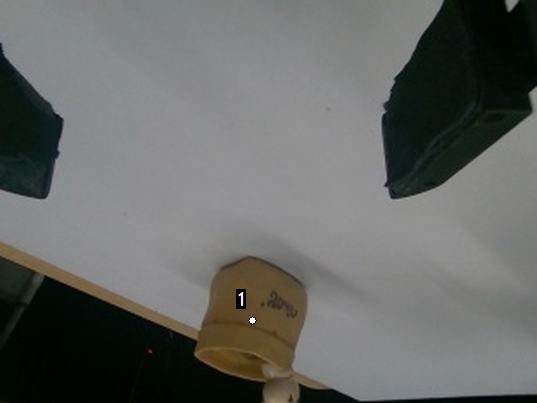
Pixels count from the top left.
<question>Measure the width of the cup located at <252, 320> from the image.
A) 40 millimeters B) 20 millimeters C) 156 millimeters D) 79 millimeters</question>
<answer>D</answer>
